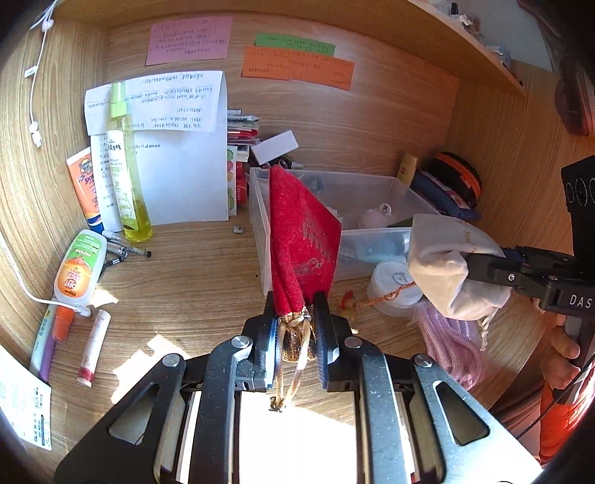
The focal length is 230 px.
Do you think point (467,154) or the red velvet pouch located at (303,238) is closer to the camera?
The red velvet pouch located at (303,238).

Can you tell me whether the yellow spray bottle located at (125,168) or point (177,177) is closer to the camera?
The yellow spray bottle located at (125,168).

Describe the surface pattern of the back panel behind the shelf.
It has a brown wood-grain pattern.

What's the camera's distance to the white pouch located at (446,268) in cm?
12.1 centimeters.

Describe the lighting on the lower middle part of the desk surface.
Bright, overexposed sunlight

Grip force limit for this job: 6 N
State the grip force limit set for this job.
6 N

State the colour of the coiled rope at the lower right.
The coiled rope is pinkish purple.

